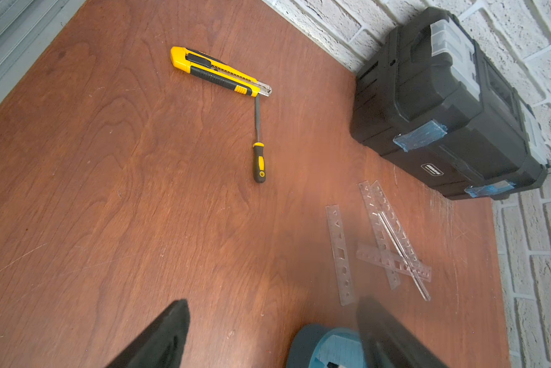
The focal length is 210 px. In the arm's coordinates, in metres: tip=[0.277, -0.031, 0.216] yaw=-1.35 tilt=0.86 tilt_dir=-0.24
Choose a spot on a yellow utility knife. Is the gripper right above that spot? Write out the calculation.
Yellow utility knife: at (190, 60)
Spot straight below the gripper: (203, 266)
Gap right in the image ≈ -0.043 m
Gap up in the image ≈ 0.270 m
Image right, in the arm's axes = (cos(yaw), sin(yaw)) = (cos(-1.35), sin(-1.35)) = (0.219, -0.976)
Image up, in the arm's axes = (-sin(yaw), cos(yaw)) = (0.976, 0.219)
Move = gap right × image right + gap up × image up = -0.043 × (0.219, -0.976) + 0.270 × (0.976, 0.219) = (0.254, 0.101) m
Target = tip + move = (0.277, -0.031) + (0.254, 0.101) = (0.531, 0.070) m
Length of the move = √(0.254² + 0.101²) = 0.273 m
Lined up (within 0.02 m)? 0.273 ≥ 0.02, so no
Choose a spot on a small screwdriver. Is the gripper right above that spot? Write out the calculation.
Small screwdriver: at (259, 161)
Spot straight below the gripper: (203, 266)
Gap right in the image ≈ 0.070 m
Gap up in the image ≈ 0.143 m
Image right, in the arm's axes = (cos(yaw), sin(yaw)) = (cos(-1.35), sin(-1.35)) = (0.219, -0.976)
Image up, in the arm's axes = (-sin(yaw), cos(yaw)) = (0.976, 0.219)
Move = gap right × image right + gap up × image up = 0.070 × (0.219, -0.976) + 0.143 × (0.976, 0.219) = (0.155, -0.037) m
Target = tip + move = (0.277, -0.031) + (0.155, -0.037) = (0.432, -0.068) m
Length of the move = √(0.155² + (-0.037)²) = 0.159 m
Lined up (within 0.02 m)? 0.159 ≥ 0.02, so no
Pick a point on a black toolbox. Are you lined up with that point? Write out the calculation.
Black toolbox: at (441, 115)
Spot straight below the gripper: (203, 266)
Gap right in the image ≈ 0.346 m
Gap up in the image ≈ 0.221 m
Image right, in the arm's axes = (cos(yaw), sin(yaw)) = (cos(-1.35), sin(-1.35)) = (0.219, -0.976)
Image up, in the arm's axes = (-sin(yaw), cos(yaw)) = (0.976, 0.219)
Move = gap right × image right + gap up × image up = 0.346 × (0.219, -0.976) + 0.221 × (0.976, 0.219) = (0.291, -0.289) m
Target = tip + move = (0.277, -0.031) + (0.291, -0.289) = (0.568, -0.320) m
Length of the move = √(0.291² + (-0.289)²) = 0.410 m
Lined up (within 0.02 m)? 0.410 ≥ 0.02, so no
